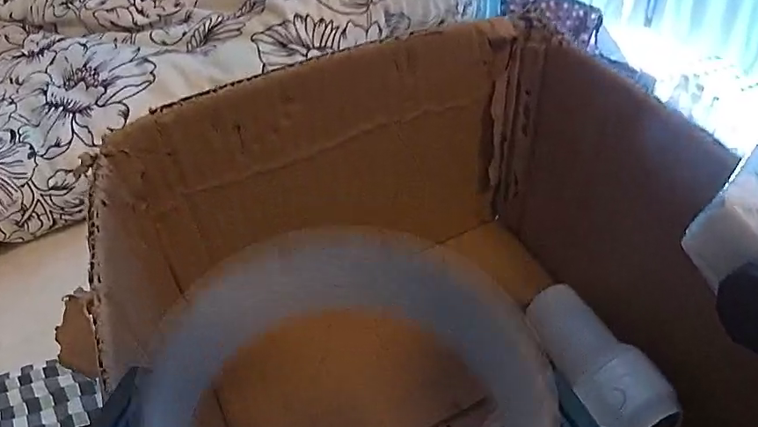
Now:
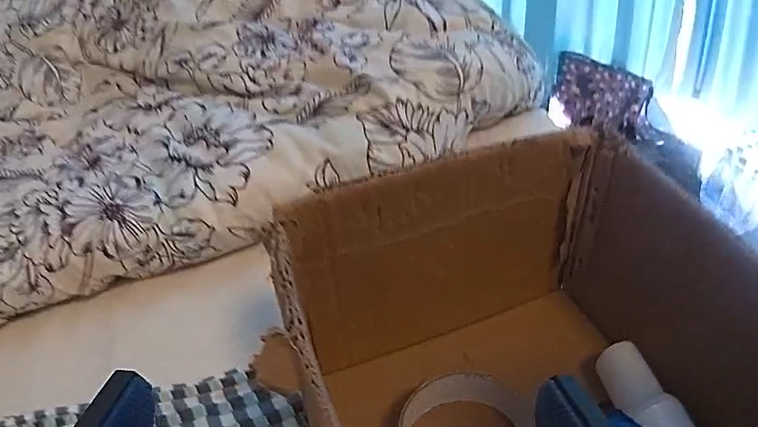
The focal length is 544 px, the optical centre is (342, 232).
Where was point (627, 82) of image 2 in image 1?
[574, 10]
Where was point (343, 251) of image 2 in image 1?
[197, 185]
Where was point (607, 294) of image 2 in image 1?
[550, 223]
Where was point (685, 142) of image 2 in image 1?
[638, 70]
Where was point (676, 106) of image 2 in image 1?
[627, 34]
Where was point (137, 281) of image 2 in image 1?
[21, 245]
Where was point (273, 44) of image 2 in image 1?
out of view
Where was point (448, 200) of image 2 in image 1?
[329, 112]
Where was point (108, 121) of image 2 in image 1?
out of view
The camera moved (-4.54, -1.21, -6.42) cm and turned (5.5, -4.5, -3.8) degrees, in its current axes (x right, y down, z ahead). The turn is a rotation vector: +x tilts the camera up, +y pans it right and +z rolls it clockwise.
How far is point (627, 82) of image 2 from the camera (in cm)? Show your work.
Match in image 1: (574, 10)
Lens distortion: too large to triangulate
Estimated depth ≈ 170.7 cm
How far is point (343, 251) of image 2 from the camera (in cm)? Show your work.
Match in image 1: (197, 185)
Lens distortion: small
With the camera's turn undone = (197, 185) rotated by (-5.5, 4.5, 3.8) degrees = (244, 230)
Parallax in x = 244 - 343 = -99 px
Pixels from centre = 244 - 342 = -98 px
Depth = (focal length × move right - pixels from centre × move ahead) / parallax = (544 × (-4.54) - (-98) × (-6.42)) / (-99) = (-2469.76 - 629.16) / (-99) = -3098.92 / (-99) = 31.3 cm
